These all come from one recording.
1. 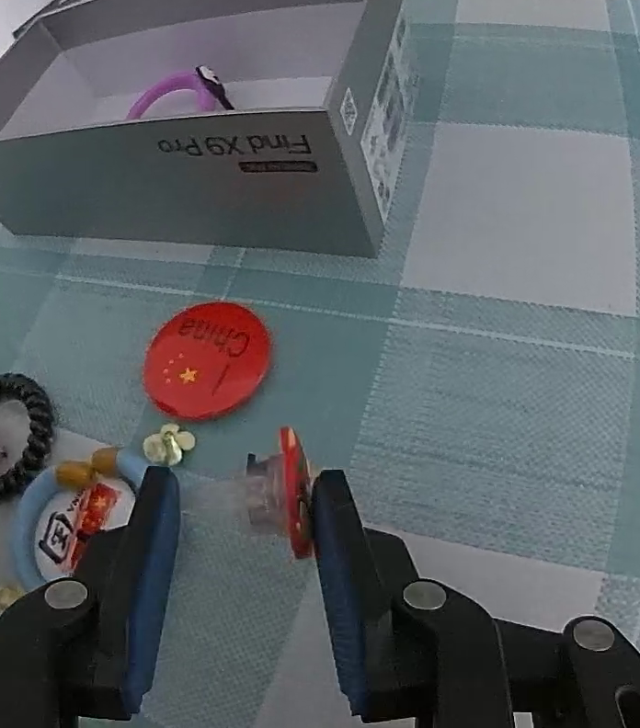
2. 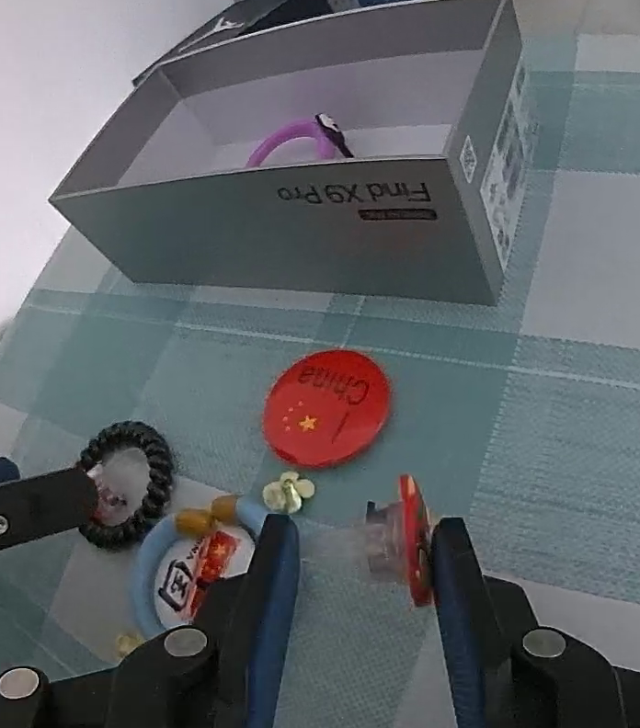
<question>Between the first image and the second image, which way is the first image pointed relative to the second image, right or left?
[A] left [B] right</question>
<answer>[B] right</answer>
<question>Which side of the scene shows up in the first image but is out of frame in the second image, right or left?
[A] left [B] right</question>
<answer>[B] right</answer>
